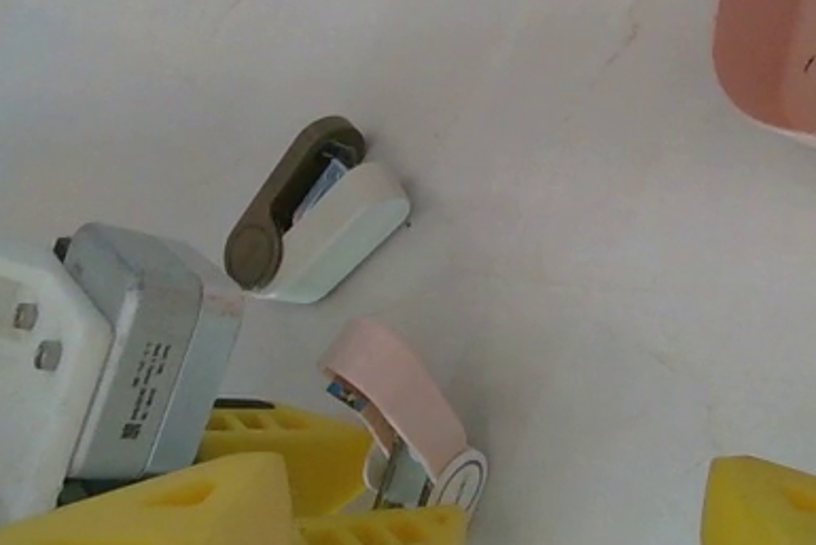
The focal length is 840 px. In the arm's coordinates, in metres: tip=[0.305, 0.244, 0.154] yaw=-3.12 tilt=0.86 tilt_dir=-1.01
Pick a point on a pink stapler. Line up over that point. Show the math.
Pink stapler: pixel (420, 463)
Where the gripper would land: (772, 445)
Gap right in the picture ~ -0.083 m
Gap up in the picture ~ -0.006 m
Picture right, in the arm's axes = (cos(yaw), sin(yaw)) = (cos(-3.12), sin(-3.12)) = (-1.000, -0.022)
Picture up, in the arm's axes = (-sin(yaw), cos(yaw)) = (0.022, -1.000)
Move = gap right * picture right + gap up * picture up = -0.083 * (-1.000, -0.022) + (-0.006) * (0.022, -1.000) = (0.083, 0.008) m
Target = tip + move = (0.305, 0.244) + (0.083, 0.008) = (0.388, 0.252) m
Distance to move = sqrt(0.083**2 + 0.008**2) = 0.083 m
Already lined up (within 0.02 m)? 0.083 >= 0.02, so no
